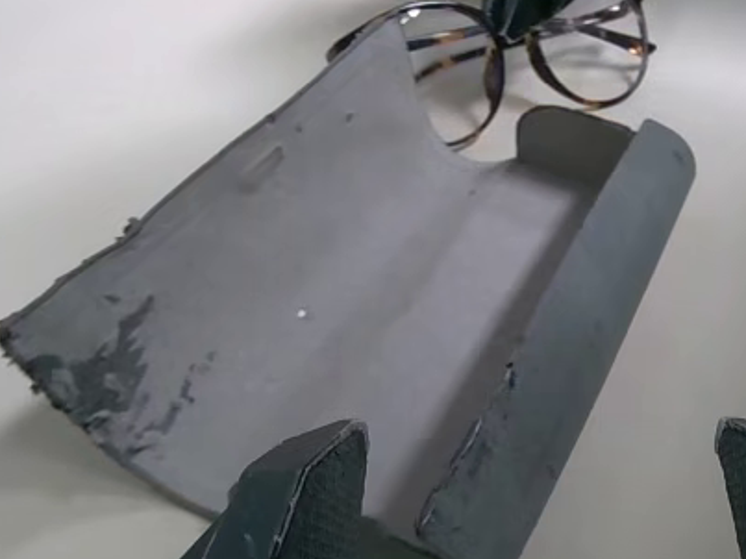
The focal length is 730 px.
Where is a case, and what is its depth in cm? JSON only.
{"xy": [384, 287], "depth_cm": 21.2}
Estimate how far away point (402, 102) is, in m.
0.235
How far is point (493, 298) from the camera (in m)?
0.208
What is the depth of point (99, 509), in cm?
16.4
